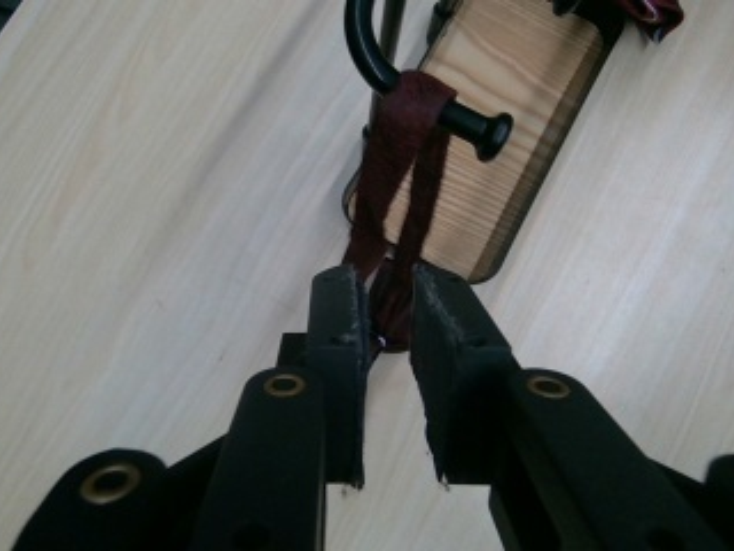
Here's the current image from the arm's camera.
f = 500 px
camera-to-spot at pixel (92,246) distance	12 in
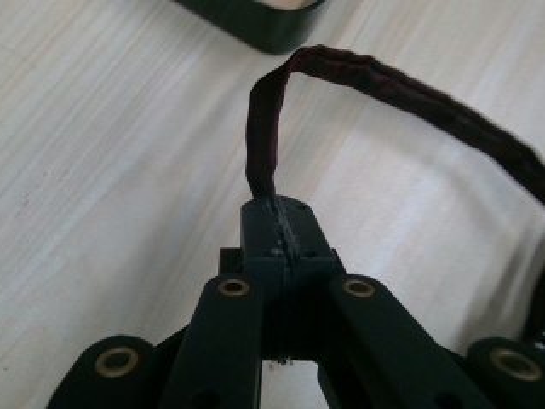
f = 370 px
camera-to-spot at pixel (94,111) distance	6 in
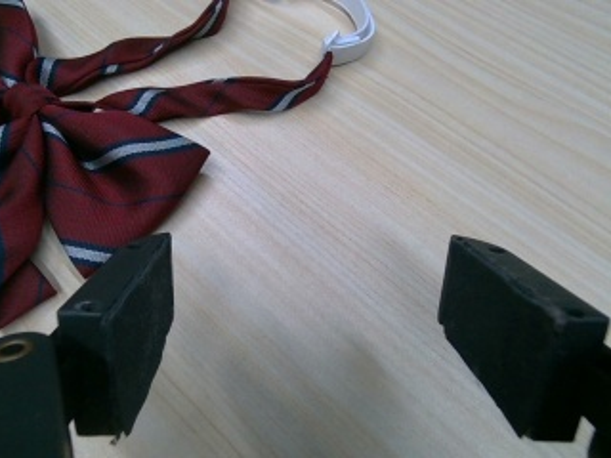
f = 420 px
camera-to-spot at pixel (184,266) distance	5 in
